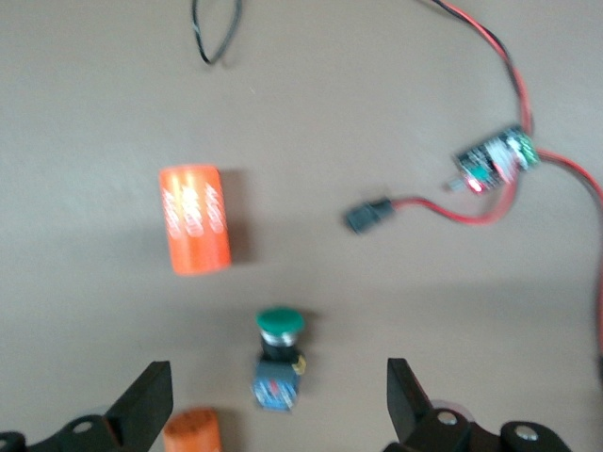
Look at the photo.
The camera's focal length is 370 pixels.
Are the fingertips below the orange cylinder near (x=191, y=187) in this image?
yes
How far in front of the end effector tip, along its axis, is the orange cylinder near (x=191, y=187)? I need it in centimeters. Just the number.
11.8
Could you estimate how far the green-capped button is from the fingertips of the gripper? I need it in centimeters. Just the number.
13.2
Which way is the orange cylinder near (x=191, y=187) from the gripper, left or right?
left
